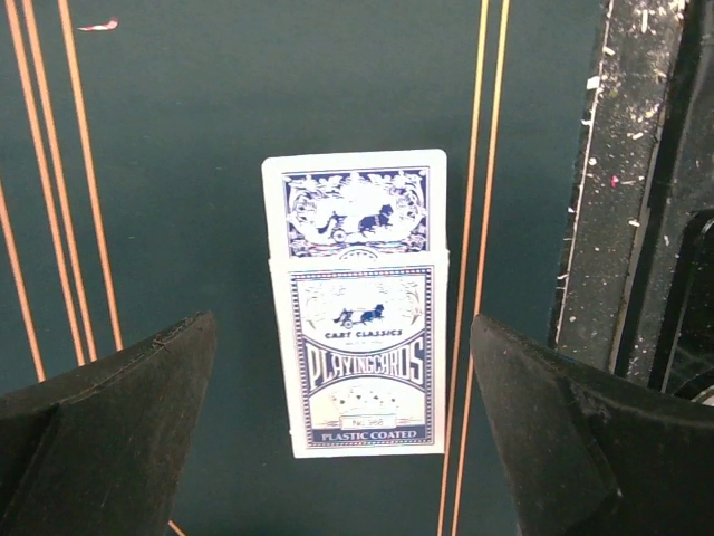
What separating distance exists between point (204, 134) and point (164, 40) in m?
0.035

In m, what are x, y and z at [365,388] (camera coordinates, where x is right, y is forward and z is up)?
(0.007, 0.177, -0.047)

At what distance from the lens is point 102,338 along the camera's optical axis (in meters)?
0.195

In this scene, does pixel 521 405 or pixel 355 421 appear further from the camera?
pixel 355 421

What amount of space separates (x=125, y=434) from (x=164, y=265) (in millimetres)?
105

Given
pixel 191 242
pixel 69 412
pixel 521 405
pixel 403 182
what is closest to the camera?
pixel 69 412

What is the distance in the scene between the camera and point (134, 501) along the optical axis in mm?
94

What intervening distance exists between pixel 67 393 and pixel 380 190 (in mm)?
110

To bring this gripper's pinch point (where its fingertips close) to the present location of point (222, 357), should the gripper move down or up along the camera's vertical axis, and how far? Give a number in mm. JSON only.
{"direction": "down", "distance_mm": 21}

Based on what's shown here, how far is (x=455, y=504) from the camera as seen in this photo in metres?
0.218

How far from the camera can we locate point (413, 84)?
16.1 centimetres

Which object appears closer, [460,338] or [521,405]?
[521,405]

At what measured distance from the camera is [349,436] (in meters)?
0.184

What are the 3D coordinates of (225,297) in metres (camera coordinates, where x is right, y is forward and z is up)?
(-0.053, 0.188, -0.011)

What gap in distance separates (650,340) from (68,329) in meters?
0.263

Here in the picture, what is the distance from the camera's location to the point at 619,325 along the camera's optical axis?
0.645 ft

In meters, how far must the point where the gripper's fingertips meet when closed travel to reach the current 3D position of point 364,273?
0.023

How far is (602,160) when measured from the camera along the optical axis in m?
0.175

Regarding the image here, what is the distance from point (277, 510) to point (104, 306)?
0.433 ft

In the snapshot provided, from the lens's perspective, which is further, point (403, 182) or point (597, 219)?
point (597, 219)

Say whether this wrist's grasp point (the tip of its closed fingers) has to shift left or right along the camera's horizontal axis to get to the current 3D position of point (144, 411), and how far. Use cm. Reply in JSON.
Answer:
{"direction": "left", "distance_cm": 4.4}

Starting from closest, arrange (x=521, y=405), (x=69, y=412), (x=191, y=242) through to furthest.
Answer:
(x=69, y=412)
(x=521, y=405)
(x=191, y=242)

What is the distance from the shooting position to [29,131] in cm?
16.9

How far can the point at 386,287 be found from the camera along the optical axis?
16.4 cm

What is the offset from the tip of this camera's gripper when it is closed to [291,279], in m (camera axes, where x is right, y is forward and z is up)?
(-0.020, 0.015, 0.015)

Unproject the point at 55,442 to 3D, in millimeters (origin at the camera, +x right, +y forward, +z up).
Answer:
(-47, 69, -27)

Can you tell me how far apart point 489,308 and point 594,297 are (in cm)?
4.9
